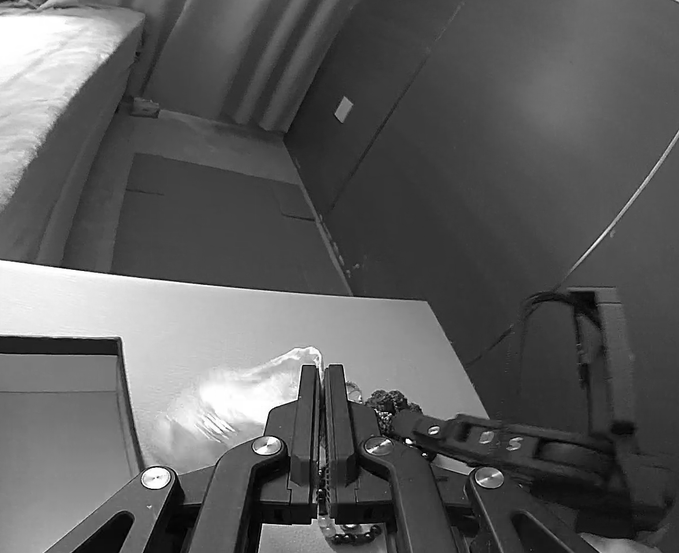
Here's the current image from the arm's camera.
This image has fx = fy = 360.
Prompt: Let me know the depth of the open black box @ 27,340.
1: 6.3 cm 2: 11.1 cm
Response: 2

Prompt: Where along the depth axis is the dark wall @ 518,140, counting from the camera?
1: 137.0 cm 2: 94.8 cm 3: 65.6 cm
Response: 3

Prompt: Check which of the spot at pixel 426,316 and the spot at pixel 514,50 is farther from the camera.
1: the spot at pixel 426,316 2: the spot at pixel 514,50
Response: 2

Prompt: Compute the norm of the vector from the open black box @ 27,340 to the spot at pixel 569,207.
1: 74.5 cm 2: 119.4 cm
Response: 1

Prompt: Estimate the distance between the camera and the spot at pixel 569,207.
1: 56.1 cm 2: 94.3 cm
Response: 1

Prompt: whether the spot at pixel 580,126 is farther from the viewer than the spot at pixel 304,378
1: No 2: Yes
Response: 2

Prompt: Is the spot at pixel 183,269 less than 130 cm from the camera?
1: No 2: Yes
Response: 2

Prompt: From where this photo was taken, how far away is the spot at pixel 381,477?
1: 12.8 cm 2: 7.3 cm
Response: 2

